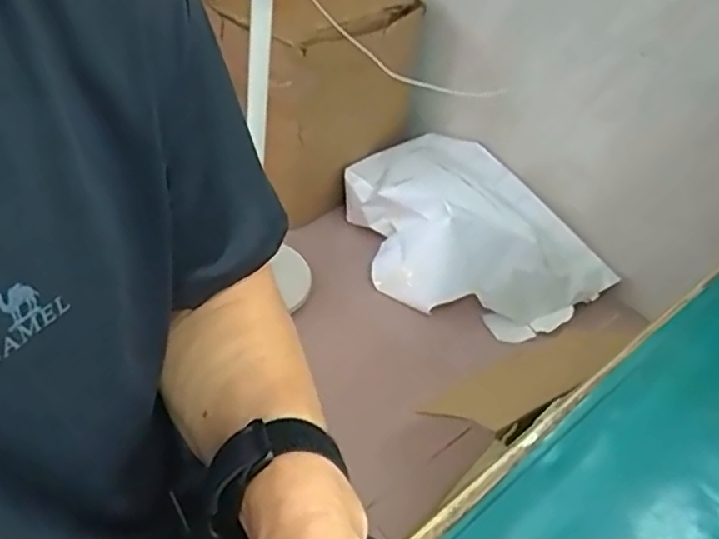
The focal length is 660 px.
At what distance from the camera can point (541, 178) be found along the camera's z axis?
6.288 feet

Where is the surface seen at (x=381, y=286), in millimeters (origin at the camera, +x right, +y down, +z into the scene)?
(53, 43, 1634)

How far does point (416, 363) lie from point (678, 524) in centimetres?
125.7

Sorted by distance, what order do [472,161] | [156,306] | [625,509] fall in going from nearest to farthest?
[156,306] → [625,509] → [472,161]

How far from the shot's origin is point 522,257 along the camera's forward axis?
1587 millimetres

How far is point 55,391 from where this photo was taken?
255mm

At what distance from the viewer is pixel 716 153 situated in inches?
56.79

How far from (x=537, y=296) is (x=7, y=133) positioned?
1438 mm

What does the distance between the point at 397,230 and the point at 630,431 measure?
128.1 cm

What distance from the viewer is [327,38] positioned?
144.8 cm

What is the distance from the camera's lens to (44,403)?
0.250 m

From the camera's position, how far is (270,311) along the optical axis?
0.389 metres

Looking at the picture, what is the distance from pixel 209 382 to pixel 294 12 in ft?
4.125

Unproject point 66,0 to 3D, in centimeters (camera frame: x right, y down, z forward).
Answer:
(-9.7, -8.9, 21.3)

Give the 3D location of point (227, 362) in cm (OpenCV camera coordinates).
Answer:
(-7.2, 5.0, 35.1)

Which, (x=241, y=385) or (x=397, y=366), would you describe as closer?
(x=241, y=385)

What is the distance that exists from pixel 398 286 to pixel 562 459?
3.953ft

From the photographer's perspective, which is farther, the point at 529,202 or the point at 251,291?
the point at 529,202

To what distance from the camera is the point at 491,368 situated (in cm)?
160.1

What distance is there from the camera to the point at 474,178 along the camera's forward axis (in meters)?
1.740

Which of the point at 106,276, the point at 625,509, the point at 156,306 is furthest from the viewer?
the point at 625,509

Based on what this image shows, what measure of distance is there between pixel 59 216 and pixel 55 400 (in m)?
0.078

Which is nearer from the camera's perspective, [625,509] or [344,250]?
[625,509]
